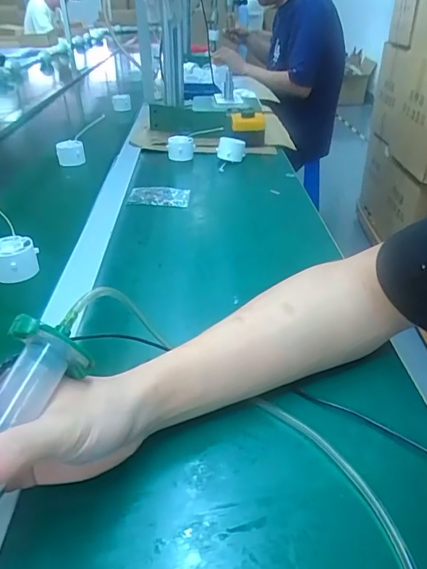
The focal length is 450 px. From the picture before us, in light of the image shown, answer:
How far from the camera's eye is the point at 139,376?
30.3cm

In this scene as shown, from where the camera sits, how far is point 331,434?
13.12 inches

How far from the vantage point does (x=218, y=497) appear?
0.290m

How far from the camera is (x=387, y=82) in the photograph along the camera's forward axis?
1.912 m

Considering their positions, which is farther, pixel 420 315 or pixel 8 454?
pixel 420 315

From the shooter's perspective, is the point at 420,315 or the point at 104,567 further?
the point at 420,315

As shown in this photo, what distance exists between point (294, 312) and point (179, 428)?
12.4cm

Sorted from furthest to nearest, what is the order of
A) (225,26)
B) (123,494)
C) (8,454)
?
(225,26)
(123,494)
(8,454)

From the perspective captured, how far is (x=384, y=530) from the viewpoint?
0.895 ft

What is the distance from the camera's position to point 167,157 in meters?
0.881

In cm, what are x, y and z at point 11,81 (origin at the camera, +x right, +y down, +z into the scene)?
(-80.2, -80.5, 179.6)

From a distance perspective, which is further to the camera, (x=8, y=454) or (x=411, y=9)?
(x=411, y=9)

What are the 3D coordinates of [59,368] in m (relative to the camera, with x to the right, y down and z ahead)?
(-0.087, 0.048, 0.257)

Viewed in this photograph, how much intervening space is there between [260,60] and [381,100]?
0.549 metres

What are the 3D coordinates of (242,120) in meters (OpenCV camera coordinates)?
(0.060, -0.335, 0.924)

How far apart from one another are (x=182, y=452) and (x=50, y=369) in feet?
0.380

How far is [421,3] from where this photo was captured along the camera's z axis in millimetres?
1523

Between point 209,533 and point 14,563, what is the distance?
0.357 feet

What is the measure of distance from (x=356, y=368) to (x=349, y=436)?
7.6 cm

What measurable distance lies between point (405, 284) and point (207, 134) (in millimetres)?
668

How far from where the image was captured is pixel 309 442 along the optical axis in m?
0.327

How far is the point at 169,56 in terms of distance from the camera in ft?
3.153

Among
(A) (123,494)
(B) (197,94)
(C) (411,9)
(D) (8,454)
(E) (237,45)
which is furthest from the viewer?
(E) (237,45)
